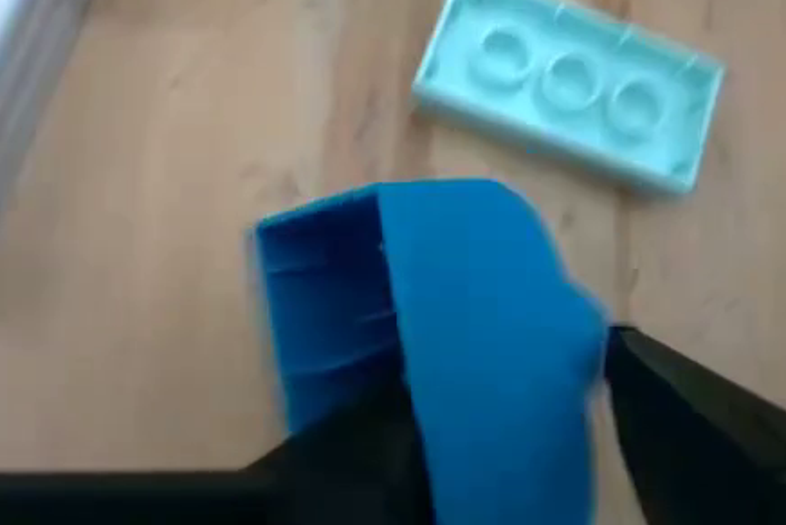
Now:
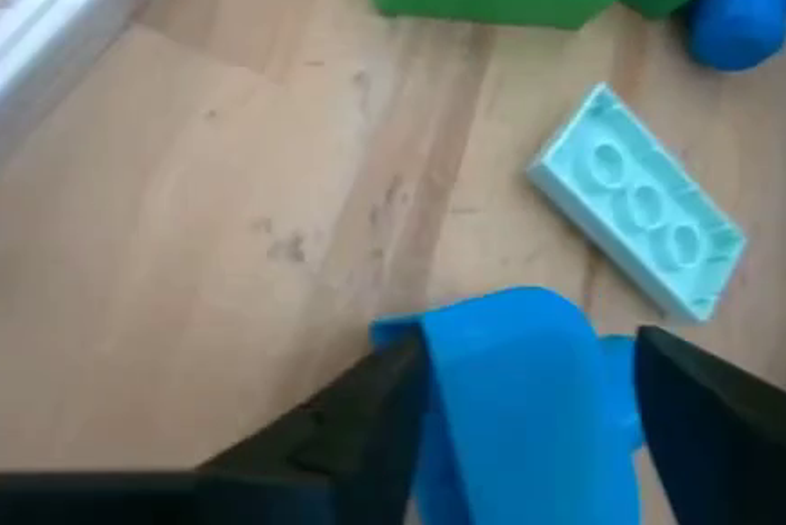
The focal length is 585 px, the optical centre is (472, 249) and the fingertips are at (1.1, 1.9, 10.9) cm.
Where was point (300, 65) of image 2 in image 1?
[247, 7]
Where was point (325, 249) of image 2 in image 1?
[317, 178]
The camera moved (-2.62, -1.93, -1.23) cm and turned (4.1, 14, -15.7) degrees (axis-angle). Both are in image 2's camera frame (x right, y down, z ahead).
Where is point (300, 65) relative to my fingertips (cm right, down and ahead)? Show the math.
In image 1: (247, 7)
Lens distortion: small
With the camera's turn undone = (247, 7) rotated by (-4.1, -14, 15.7) degrees = (155, -47)
Disparity in x = 155 - 300 = -145 px
Pixels from centre = 155 - 472 = -317 px
Depth = (focal length × move right - pixels from centre × move ahead) / disparity = (585 × (-2.62) - (-317) × (-1.23)) / (-145) = (-1532.7 - 389.91) / (-145) = -1922.61 / (-145) = 13.3 cm
Right of the camera = (x - centre x) × depth / focal length = (300 - 472) × 13.3 / 585 = -3.9 cm
Down from the camera = (y - centre y) × depth / focal length = (65 - 249) × 13.3 / 585 = -4.2 cm
From the fingertips = (right, down, depth) - fingertips = (-3.9, -4.2, 13.3) - (1.1, 1.9, 10.9) = (-5.0, -6.1, 2.4) cm
Between the fingers? no
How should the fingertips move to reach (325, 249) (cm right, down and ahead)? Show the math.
In image 1: (317, 178)
Lens distortion: small
With the camera's turn undone = (317, 178) rotated by (-4.1, -14, 15.7) degrees = (177, 152)
Disparity in x = 177 - 325 = -148 px
Pixels from centre = 177 - 472 = -295 px
Depth = (focal length × move right - pixels from centre × move ahead) / disparity = (585 × (-2.62) - (-295) × (-1.23)) / (-148) = (-1532.7 - 362.85) / (-148) = -1895.55 / (-148) = 12.8 cm
Right of the camera = (x - centre x) × depth / focal length = (325 - 472) × 12.8 / 585 = -3.2 cm
Down from the camera = (y - centre y) × depth / focal length = (249 - 249) × 12.8 / 585 = 0.0 cm
From the fingertips = (right, down, depth) - fingertips = (-3.2, 0.0, 12.8) - (1.1, 1.9, 10.9) = (-4.3, -1.9, 1.9) cm
Between the fingers? no
